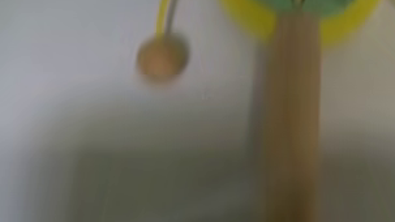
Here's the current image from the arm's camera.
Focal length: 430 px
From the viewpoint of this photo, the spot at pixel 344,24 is 12.2 centimeters away.
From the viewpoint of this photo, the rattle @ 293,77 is 11.8 centimeters away.
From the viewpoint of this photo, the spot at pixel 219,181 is 12.1 centimeters away.
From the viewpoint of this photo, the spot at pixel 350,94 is 12.4 centimeters away.
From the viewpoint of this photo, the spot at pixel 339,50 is 12.7 centimeters away.
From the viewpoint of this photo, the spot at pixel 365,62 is 12.6 centimeters away.
